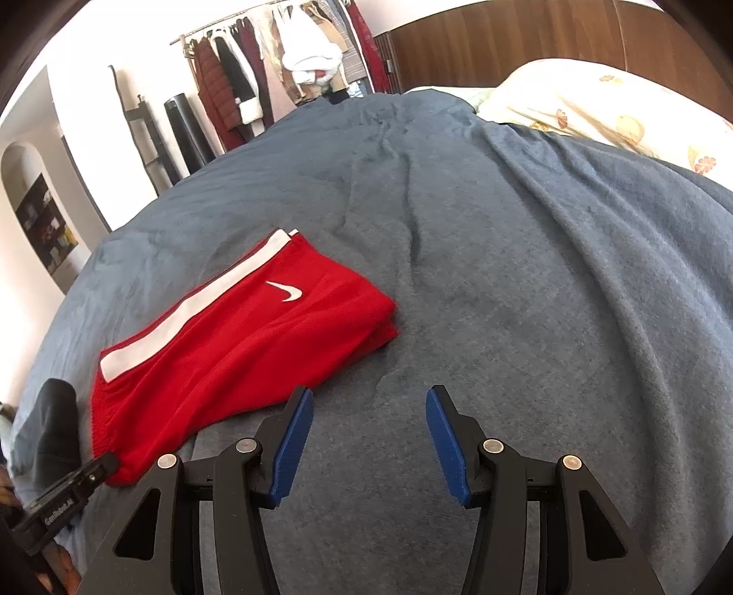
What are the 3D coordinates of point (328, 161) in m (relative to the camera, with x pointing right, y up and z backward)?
(-0.080, 0.297, -0.487)

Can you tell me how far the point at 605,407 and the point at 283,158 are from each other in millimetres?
769

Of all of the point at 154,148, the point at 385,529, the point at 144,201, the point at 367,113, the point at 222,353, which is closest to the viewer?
the point at 385,529

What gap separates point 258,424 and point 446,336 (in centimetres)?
12.8

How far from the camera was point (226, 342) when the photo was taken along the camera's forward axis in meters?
0.198

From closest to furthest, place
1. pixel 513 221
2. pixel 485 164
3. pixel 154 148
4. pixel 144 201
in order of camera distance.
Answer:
1. pixel 513 221
2. pixel 485 164
3. pixel 154 148
4. pixel 144 201

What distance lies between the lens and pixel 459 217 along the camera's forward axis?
9.74 inches

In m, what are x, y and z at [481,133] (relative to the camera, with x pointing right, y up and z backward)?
(0.191, 0.310, -0.385)

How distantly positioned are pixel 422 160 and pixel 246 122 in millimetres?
1169

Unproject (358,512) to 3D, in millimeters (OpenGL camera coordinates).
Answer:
(-6, -92, -109)

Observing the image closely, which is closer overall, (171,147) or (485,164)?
(485,164)

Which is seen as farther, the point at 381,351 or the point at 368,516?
the point at 381,351

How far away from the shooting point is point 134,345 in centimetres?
22.0

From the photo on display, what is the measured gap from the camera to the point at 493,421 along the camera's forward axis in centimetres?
12.5

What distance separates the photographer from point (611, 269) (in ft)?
0.471

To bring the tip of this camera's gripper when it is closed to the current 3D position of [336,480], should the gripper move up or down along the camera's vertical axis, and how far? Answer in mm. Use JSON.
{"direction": "down", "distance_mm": 45}

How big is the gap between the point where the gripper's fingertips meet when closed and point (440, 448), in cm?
4.8

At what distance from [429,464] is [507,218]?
0.717ft

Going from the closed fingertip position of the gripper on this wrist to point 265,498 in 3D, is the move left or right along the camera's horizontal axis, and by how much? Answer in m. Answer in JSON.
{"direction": "left", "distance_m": 0.029}

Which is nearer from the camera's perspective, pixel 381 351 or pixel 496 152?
pixel 381 351

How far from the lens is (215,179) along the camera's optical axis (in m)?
0.726

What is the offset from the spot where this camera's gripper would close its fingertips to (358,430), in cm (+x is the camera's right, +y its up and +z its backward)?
(-0.7, -2.5, -1.1)

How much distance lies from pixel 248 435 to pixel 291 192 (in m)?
0.392

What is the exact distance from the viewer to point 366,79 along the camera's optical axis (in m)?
1.112

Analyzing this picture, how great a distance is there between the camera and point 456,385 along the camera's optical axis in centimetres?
14.5

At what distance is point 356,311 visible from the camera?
172 mm

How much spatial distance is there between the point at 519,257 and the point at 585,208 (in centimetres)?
11.0
